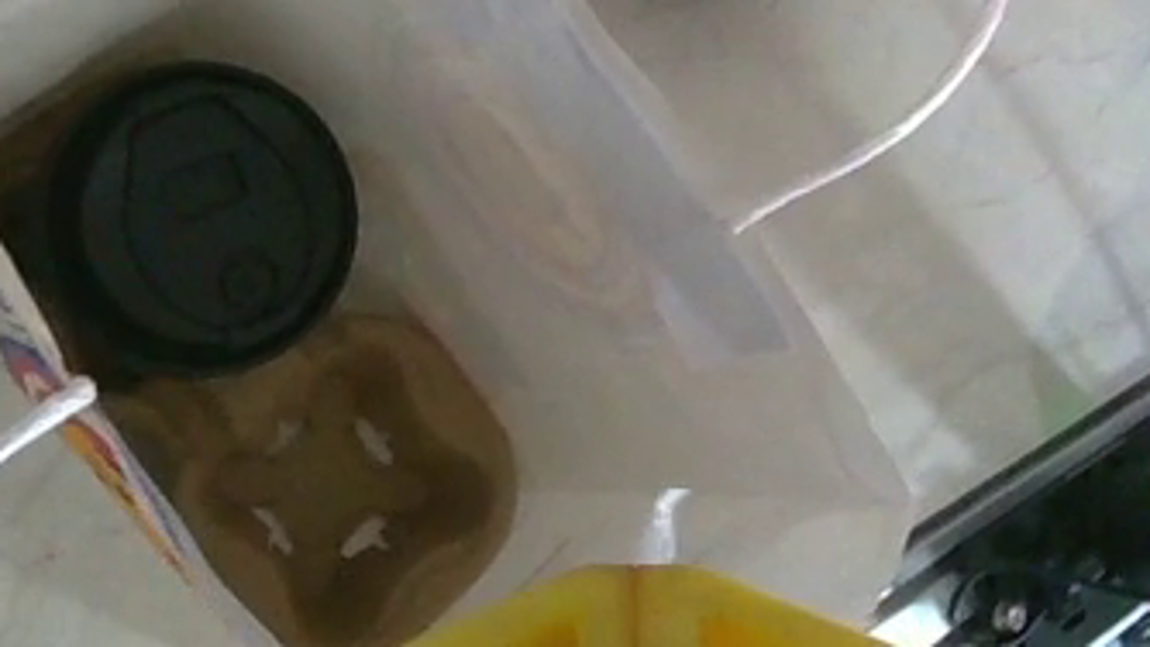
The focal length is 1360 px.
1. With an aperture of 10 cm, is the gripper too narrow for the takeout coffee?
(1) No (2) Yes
1
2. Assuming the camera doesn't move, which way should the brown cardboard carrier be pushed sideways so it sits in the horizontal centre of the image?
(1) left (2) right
2
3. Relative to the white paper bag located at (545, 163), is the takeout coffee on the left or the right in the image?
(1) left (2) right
1
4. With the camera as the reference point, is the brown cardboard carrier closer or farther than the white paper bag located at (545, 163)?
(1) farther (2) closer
1
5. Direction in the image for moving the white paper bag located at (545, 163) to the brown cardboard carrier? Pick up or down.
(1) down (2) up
1
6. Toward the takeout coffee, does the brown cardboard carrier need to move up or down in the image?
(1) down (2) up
2
